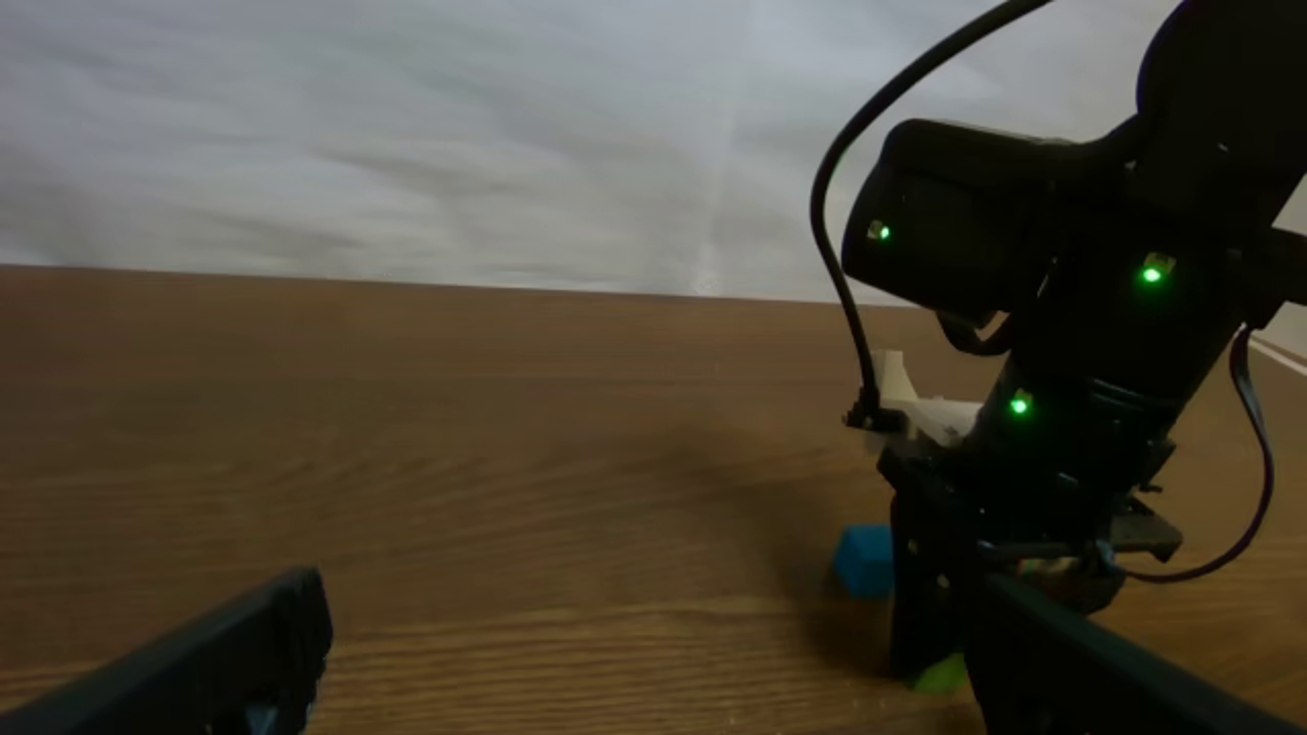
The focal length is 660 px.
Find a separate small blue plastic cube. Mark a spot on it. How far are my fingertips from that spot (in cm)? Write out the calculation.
Where the fingertips would meet: at (640, 614), depth ≈ 9.6 cm
Separate small blue plastic cube: at (864, 554), depth ≈ 34.8 cm
Ahead = object depth − fingertip depth = 34.8 − 9.6 = 25.2 cm
Right of the fingertips ≈ 11.9 cm
Down from the fingertips ≈ 6.2 cm
Straight-line distance = √(ahead² + right² + down²) = √(25.2² + 11.9² + 6.2²) = 28.5 cm
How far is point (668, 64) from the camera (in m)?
0.570
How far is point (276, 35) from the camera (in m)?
0.494
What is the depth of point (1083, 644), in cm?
7.1
